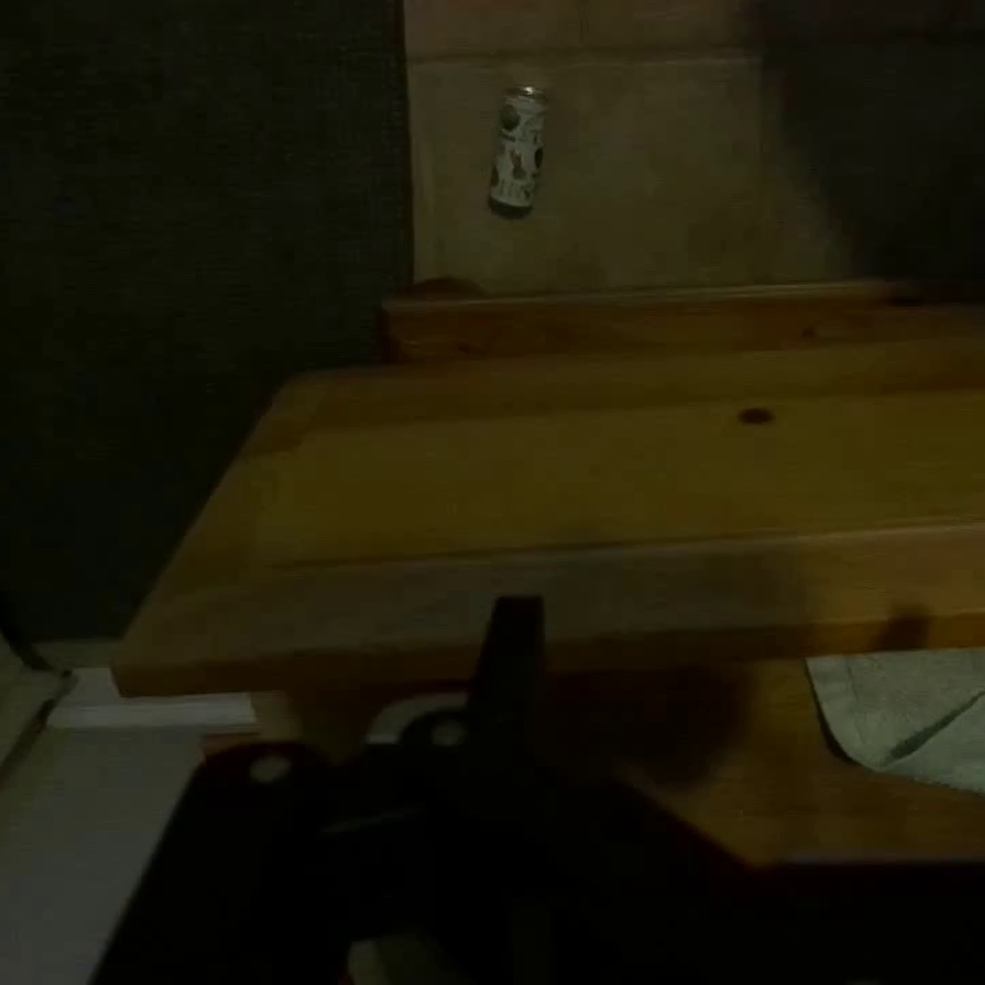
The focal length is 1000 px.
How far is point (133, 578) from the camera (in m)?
1.12
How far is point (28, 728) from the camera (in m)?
1.08
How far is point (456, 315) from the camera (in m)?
0.88
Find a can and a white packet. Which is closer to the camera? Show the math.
Can: pixel (520, 151), depth ≈ 88.4 cm
White packet: pixel (978, 732), depth ≈ 42.4 cm
Comparison: 42.4 < 88.4
Closer to the camera: white packet
